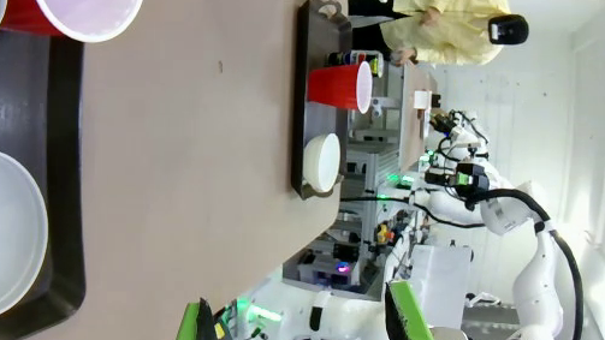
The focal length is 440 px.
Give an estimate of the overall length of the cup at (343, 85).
12.7 cm
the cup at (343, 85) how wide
7.7 cm
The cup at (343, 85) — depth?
79.5 cm
